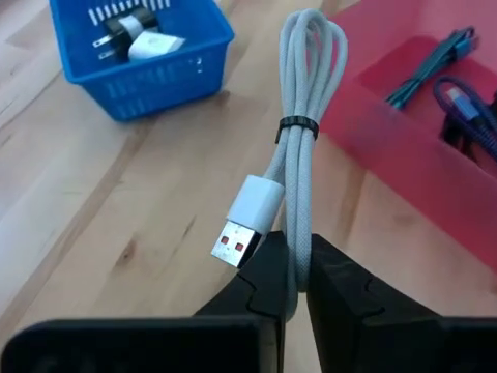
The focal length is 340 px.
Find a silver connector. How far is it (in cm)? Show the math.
Position in the image: (237, 241)
Endpoints: (226, 262), (245, 227)
Size in pixels = √((245 - 226)² + (262 - 227)²) = 40 px
Real size ≈ 1.2 cm
Depth = focal length × real size / size in pixels = 340 × 1.2 / 40 = 10.2 cm
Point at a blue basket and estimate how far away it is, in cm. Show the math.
Position in the image: (136, 88)
Endpoints: (62, 60), (224, 60)
Size in pixels = 224 - 62 = 162 px
Real size ≈ 10.6 cm
Depth = focal length × real size / size in pixels = 340 × 10.6 / 162 = 22.2 cm
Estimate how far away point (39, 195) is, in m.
0.231
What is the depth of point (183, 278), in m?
0.203
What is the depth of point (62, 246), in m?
0.213
